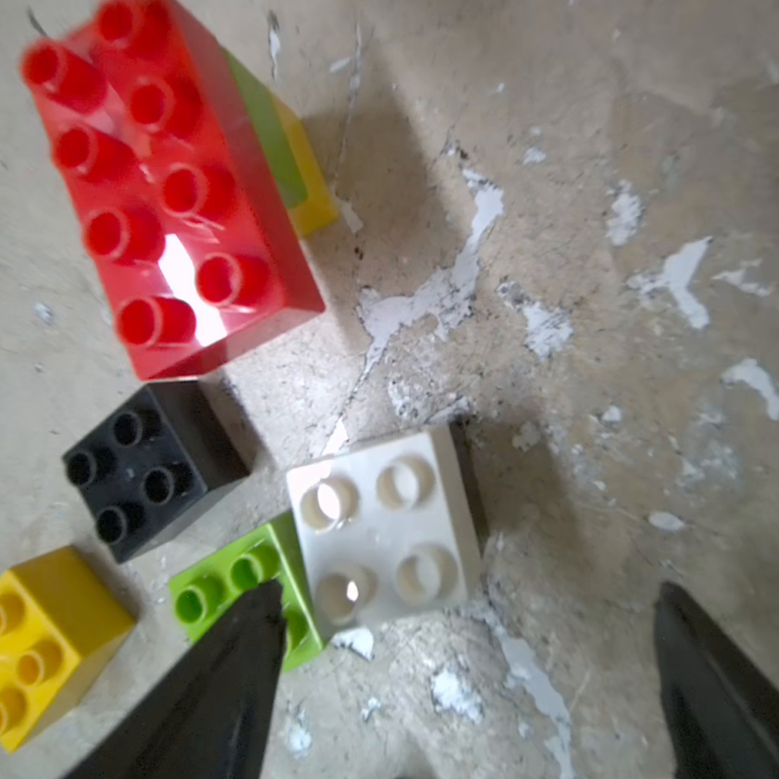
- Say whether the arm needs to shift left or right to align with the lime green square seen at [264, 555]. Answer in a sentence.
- With the gripper as reference, the lime green square seen at [264, 555] sits to the left.
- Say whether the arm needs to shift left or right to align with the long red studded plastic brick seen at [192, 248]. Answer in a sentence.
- With the gripper as reference, the long red studded plastic brick seen at [192, 248] sits to the left.
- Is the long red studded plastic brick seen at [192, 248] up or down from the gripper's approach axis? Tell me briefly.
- It's up in the gripper's frame.
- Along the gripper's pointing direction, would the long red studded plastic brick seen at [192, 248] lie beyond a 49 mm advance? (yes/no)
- no
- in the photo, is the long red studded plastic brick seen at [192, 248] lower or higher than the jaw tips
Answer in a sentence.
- The long red studded plastic brick seen at [192, 248] is higher in the photo.
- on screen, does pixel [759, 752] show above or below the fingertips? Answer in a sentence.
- Pixel [759, 752] appears below the fingertips in the picture.
